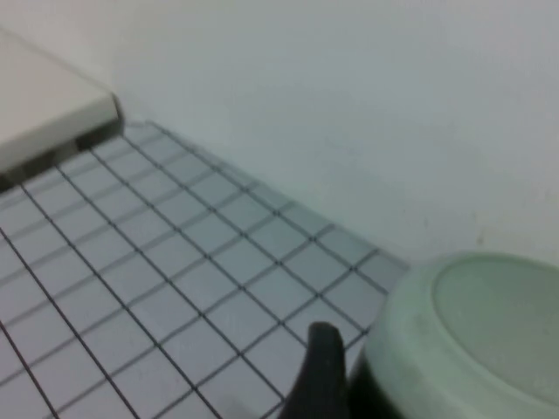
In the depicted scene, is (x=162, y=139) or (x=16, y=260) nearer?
(x=16, y=260)

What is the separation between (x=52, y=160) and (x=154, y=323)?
0.305m

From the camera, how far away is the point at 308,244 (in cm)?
46.0

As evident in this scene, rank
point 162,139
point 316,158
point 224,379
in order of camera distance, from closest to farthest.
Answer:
1. point 224,379
2. point 316,158
3. point 162,139

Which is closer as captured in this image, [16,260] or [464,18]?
[464,18]

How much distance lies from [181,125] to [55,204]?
15.5 cm

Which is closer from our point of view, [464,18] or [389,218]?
[464,18]

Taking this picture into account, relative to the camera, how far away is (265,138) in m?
0.481

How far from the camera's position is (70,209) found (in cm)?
50.6

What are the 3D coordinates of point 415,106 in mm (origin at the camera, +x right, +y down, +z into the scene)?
(92, -71, 343)

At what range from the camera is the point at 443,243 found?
39.7 cm

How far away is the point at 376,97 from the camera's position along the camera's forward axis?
14.25 inches

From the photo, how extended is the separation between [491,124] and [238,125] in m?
0.251

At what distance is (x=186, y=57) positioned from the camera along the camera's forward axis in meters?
0.497

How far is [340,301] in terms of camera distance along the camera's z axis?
0.412m

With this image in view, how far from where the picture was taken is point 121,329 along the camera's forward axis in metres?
0.401

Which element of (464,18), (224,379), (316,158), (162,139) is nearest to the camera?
(464,18)

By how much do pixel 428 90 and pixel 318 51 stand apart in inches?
3.49

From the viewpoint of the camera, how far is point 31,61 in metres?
0.691

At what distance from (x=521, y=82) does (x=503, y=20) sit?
0.034 meters

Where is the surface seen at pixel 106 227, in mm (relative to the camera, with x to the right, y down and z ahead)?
(-153, 11, 486)

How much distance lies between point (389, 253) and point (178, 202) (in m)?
0.204

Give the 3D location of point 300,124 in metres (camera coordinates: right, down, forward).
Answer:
(0.023, -0.076, 0.436)
